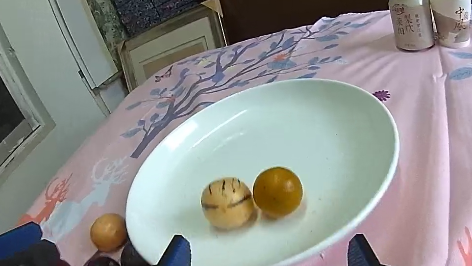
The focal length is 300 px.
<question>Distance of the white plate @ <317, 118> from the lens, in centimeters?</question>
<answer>32.0 cm.</answer>
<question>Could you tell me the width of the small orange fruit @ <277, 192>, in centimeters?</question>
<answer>3.6 cm.</answer>
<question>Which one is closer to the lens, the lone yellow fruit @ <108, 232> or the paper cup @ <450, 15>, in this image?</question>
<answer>The lone yellow fruit.</answer>
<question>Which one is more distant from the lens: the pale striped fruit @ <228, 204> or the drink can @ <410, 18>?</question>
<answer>The drink can.</answer>
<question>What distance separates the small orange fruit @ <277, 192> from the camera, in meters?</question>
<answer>0.215 m.</answer>
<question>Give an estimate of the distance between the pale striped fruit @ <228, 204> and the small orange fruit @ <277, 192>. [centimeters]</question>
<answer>4.3 cm.</answer>
